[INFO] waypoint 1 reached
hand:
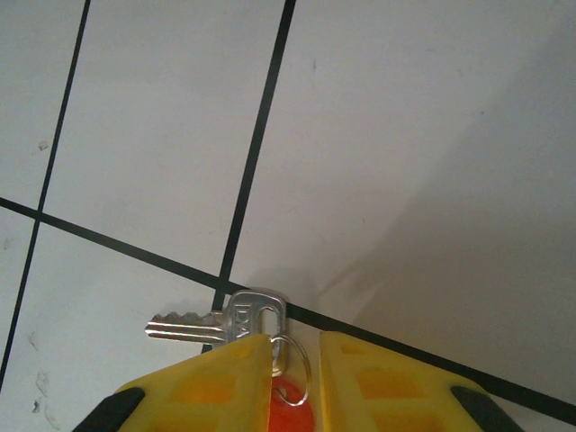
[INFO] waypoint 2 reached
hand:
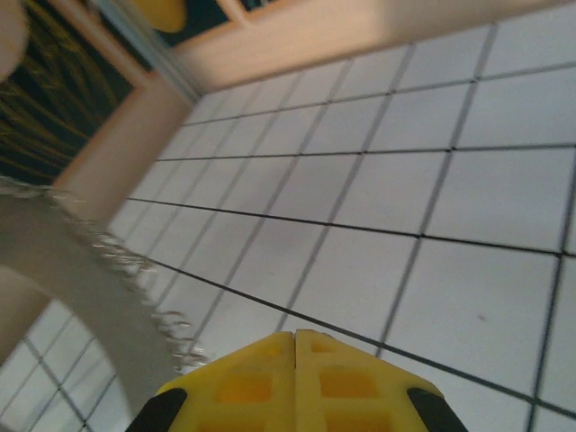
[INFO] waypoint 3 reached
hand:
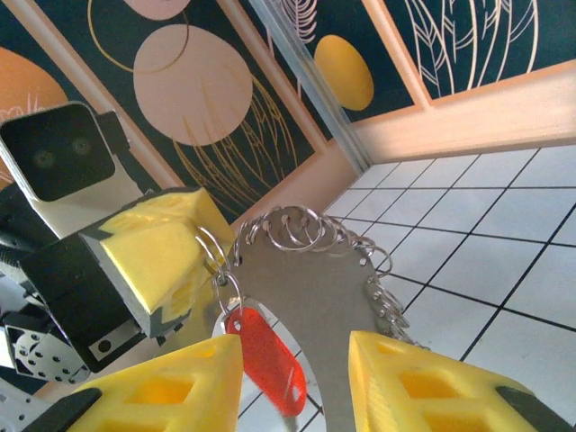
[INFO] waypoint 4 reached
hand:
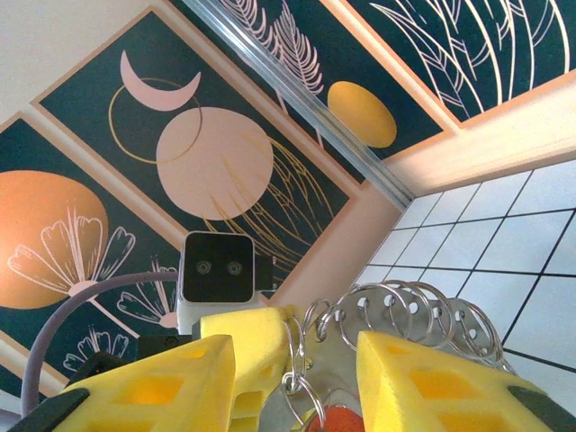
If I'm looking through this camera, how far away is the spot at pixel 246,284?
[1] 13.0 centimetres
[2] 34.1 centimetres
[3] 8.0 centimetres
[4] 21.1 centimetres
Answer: 4
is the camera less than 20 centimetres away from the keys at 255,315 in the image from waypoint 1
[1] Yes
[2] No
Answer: 1
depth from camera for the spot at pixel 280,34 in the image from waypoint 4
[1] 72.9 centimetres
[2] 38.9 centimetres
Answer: 1
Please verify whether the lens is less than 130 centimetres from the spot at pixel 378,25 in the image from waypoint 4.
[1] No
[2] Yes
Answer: 2
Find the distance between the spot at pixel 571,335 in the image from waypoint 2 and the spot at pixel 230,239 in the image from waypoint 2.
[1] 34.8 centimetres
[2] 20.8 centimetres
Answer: 1
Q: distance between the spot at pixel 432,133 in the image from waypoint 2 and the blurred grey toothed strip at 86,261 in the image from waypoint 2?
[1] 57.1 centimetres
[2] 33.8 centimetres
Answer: 2
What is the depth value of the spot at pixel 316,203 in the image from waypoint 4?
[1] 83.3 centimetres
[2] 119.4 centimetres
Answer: 1
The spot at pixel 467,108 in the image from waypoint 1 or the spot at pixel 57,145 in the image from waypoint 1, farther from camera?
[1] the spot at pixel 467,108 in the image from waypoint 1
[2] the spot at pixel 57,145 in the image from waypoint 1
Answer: 2
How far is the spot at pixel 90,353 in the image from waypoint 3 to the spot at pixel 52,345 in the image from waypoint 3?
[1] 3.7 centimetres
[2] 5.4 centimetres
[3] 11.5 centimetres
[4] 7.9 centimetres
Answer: 3
